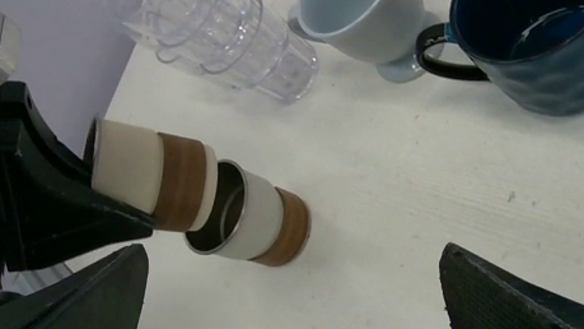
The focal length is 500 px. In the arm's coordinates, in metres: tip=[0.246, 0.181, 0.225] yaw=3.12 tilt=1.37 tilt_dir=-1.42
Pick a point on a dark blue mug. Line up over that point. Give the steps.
Dark blue mug: pixel (543, 18)
Where the gripper would land: (529, 322)
Error right in the picture ≈ 0.052 m
Error up in the picture ≈ 0.190 m
Picture right, in the arm's axes = (cos(yaw), sin(yaw)) = (cos(3.12), sin(3.12)) = (-1.000, 0.022)
Picture up, in the arm's axes = (-sin(yaw), cos(yaw)) = (-0.022, -1.000)
Move = error right · picture right + error up · picture up = 0.052 · (-1.000, 0.022) + 0.190 · (-0.022, -1.000) = (-0.056, -0.189) m
Target = tip + move = (0.246, 0.181) + (-0.056, -0.189) = (0.190, -0.008) m
Distance to move = √((-0.056)² + (-0.189)²) = 0.197 m
Lined up before the move (within 0.02 m)? 0.197 ≥ 0.02, so no
